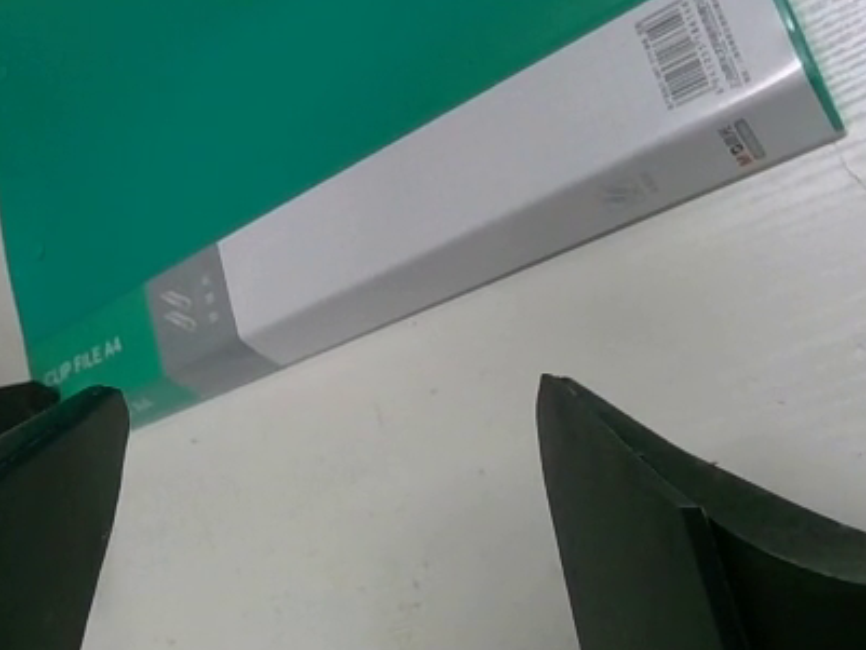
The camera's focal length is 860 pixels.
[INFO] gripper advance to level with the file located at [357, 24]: 0.152 meters
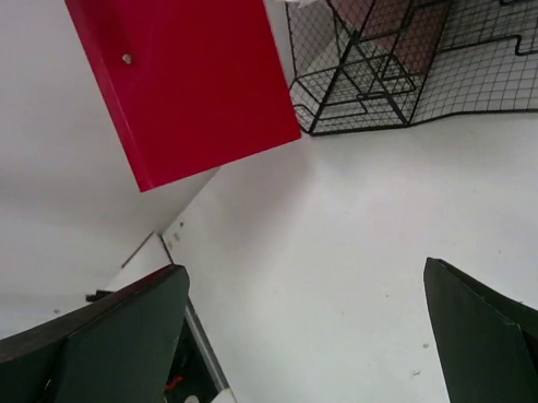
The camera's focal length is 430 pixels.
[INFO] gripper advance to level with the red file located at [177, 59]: 0.264 meters
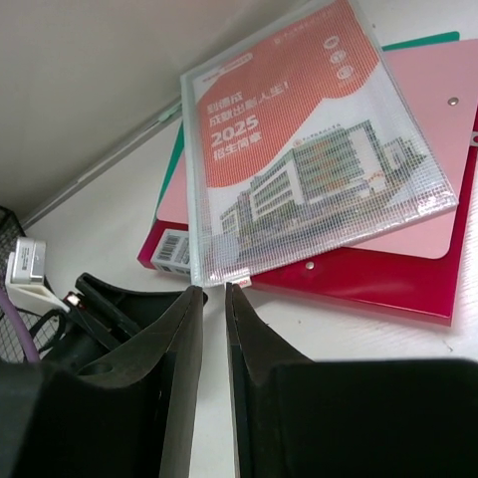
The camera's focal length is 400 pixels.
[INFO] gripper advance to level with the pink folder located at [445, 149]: 0.180 meters
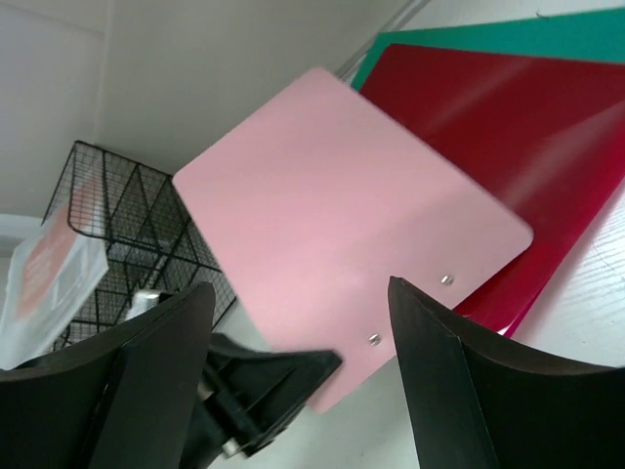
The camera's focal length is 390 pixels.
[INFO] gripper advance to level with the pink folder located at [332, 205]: 0.168 meters
